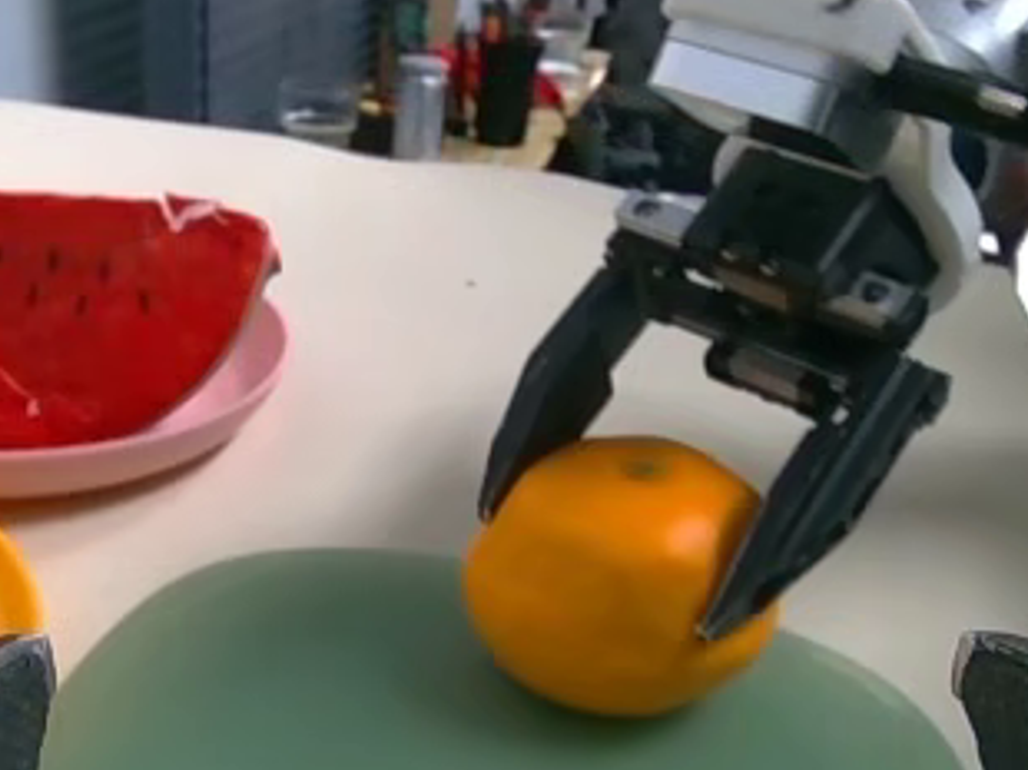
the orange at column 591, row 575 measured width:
0.055 m
